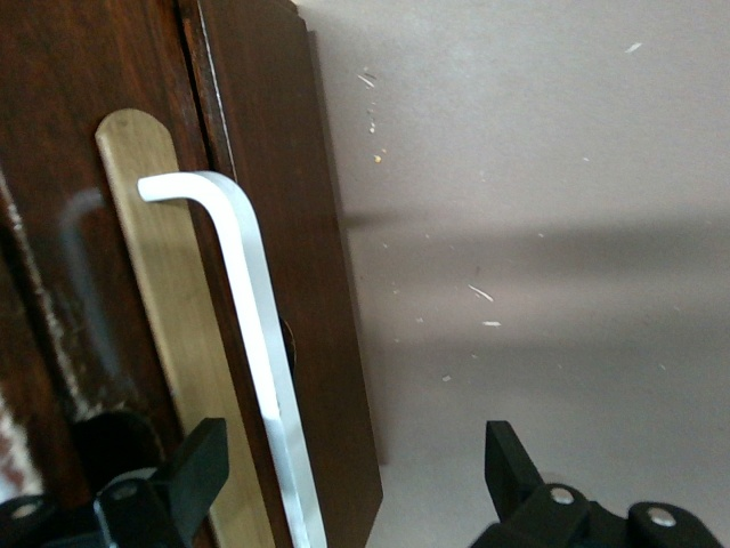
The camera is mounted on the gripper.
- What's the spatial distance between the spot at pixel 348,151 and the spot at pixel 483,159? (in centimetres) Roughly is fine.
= 8
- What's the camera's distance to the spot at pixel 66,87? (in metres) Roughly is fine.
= 0.12
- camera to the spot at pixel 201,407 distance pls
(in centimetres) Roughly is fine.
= 15
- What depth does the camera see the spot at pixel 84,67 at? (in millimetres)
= 123
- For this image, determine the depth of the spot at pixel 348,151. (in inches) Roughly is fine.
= 11
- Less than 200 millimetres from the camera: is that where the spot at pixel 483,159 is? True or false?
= false
